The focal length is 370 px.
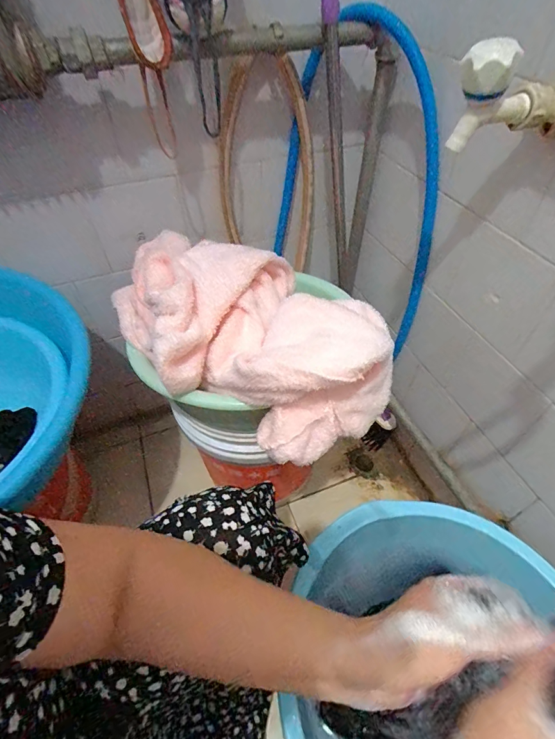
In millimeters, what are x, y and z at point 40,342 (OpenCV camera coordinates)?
(-418, -47, 661)

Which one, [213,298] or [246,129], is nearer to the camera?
[213,298]

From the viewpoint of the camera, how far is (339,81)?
548mm

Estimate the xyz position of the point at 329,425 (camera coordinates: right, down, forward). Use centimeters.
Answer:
(6.0, 6.5, 43.2)

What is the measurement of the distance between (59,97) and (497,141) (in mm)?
572

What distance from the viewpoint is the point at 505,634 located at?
257 mm

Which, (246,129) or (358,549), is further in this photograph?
(246,129)

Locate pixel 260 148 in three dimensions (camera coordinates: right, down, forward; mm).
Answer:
(-28, -369, 624)

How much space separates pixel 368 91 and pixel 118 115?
0.382 m

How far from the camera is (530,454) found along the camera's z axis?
55.1 cm

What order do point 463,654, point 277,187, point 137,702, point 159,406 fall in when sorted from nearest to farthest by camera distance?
point 463,654
point 137,702
point 277,187
point 159,406

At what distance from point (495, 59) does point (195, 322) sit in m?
0.368

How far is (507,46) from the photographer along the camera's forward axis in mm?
310

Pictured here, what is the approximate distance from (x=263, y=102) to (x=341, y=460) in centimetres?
76.1

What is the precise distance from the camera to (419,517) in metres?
0.489

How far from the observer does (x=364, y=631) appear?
0.268m

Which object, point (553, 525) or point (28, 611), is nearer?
point (28, 611)

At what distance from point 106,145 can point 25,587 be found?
0.686 metres

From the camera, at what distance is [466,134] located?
14.23 inches

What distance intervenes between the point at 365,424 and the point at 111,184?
53.8cm

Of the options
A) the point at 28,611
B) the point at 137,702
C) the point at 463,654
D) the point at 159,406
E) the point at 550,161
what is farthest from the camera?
the point at 159,406

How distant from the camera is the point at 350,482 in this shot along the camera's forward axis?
2.989ft

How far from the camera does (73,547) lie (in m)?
0.263
